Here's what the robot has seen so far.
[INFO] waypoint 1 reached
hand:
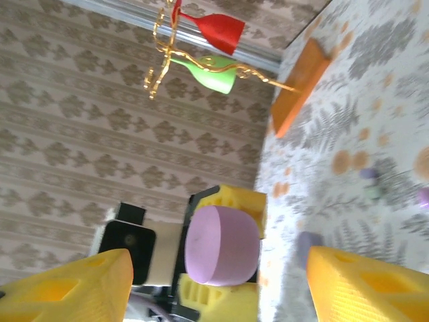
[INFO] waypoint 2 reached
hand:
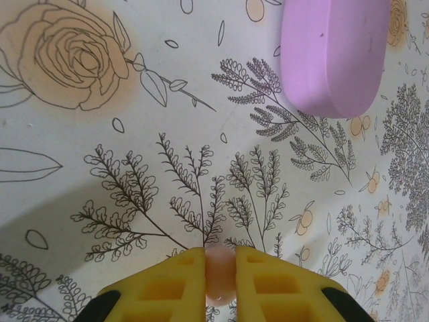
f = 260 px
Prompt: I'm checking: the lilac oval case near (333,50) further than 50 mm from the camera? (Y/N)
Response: Y

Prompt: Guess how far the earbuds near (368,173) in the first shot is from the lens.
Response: about 337 mm

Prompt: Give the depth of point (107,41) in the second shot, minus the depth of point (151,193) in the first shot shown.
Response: -705 mm

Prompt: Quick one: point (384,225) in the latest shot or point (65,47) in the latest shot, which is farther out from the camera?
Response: point (384,225) in the latest shot

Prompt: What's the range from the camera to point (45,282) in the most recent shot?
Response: about 71 mm

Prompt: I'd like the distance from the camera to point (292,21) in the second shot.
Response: about 94 mm

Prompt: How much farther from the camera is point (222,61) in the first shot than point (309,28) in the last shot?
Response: 521 mm

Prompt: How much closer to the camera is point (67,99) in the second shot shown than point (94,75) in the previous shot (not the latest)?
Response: 700 mm

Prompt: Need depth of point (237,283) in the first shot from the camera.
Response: about 126 mm

